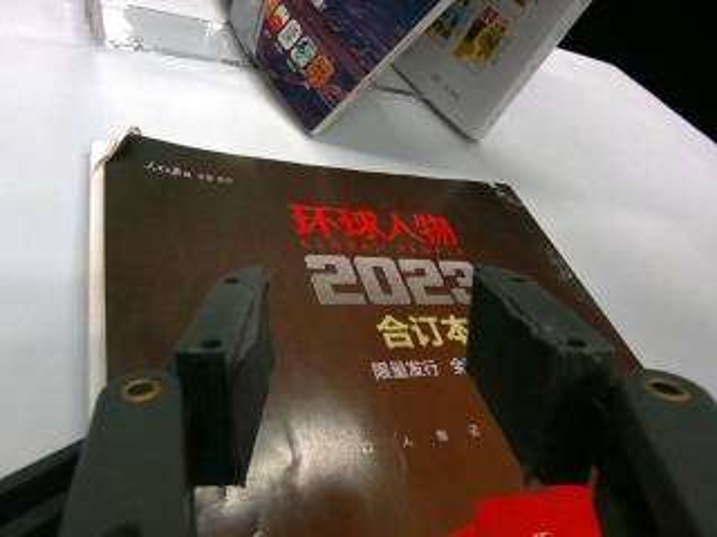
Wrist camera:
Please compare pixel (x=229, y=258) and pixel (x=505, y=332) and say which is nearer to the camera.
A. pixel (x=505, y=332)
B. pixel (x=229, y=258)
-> A
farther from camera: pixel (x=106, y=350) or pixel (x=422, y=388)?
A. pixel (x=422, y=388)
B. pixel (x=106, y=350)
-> A
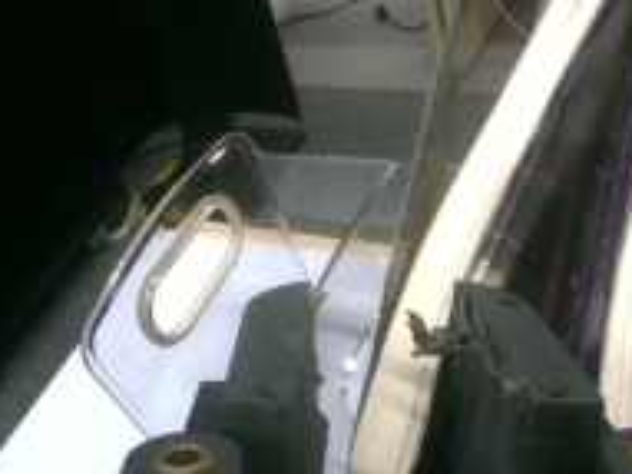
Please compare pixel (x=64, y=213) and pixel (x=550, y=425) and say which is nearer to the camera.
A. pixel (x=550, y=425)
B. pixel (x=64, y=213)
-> A
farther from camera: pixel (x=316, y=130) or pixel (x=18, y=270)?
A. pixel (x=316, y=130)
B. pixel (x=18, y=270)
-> A
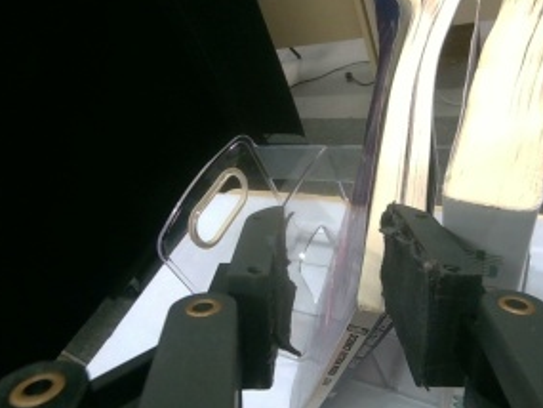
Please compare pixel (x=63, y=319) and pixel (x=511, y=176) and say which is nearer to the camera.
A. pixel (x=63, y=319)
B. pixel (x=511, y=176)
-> B
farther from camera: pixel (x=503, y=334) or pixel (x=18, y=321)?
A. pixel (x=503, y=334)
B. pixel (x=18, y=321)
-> B
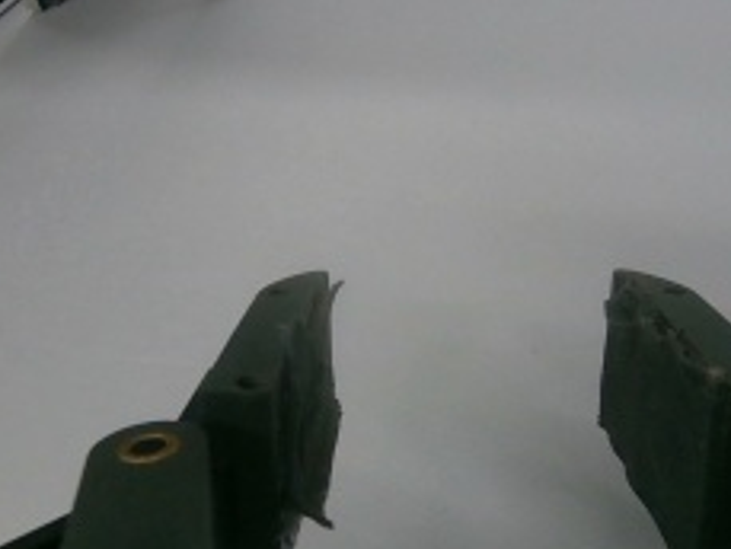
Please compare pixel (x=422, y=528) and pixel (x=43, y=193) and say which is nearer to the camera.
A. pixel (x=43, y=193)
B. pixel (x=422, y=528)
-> B
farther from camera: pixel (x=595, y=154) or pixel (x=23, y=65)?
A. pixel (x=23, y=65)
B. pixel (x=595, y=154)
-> A
